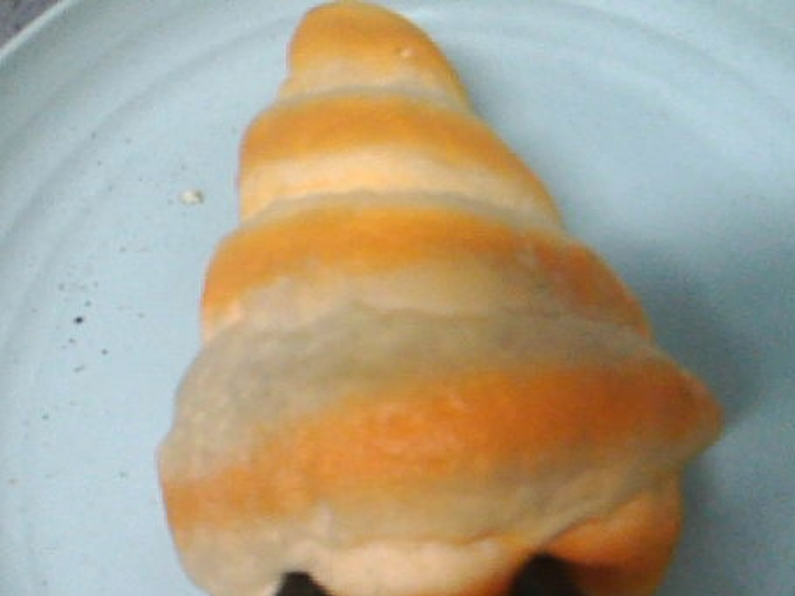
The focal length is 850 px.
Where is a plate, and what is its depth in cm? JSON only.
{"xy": [764, 157], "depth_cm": 16.1}
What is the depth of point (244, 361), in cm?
11.9
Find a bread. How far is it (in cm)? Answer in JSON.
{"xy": [431, 396], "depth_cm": 10.2}
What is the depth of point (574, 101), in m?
0.174
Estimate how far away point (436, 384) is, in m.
0.103
